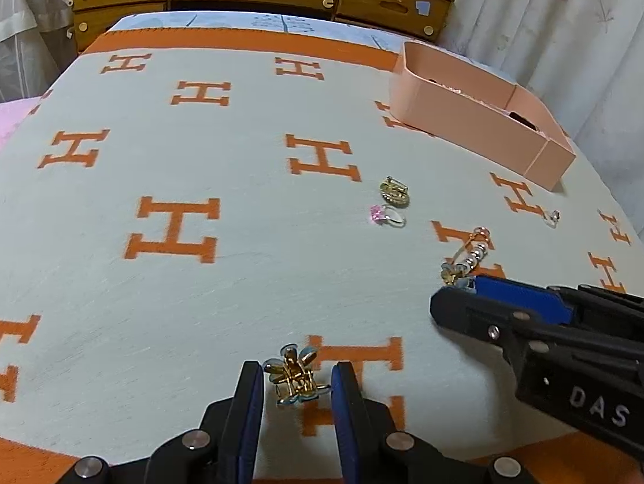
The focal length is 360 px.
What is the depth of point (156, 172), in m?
0.197
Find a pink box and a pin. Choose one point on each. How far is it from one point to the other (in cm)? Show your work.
Pink box: at (439, 93), depth ≈ 23.9 cm
Pin: at (288, 373), depth ≈ 12.2 cm
Gap across the image ≈ 21.9 cm
Depth gap = 23.9 − 12.2 = 11.7 cm
Total distance = √(gap across the image² + depth gap²) = √(21.9² + 11.7²) = 24.8 cm
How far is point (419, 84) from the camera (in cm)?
23.9
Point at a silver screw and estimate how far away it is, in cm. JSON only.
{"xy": [86, 467], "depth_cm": 6.1}
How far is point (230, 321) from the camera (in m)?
0.154
